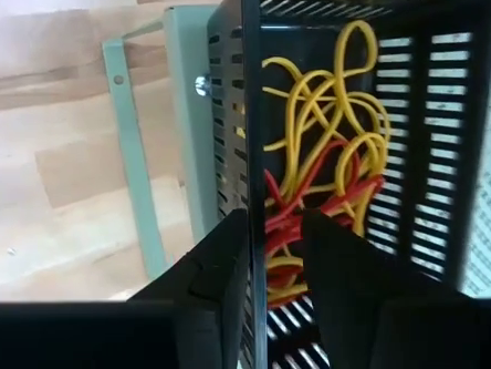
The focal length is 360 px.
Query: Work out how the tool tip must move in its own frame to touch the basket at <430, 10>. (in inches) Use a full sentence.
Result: For the tool tip to get to the basket at <430, 10>, move it 2.6 in right, 2.5 in up and 2.7 in forward.
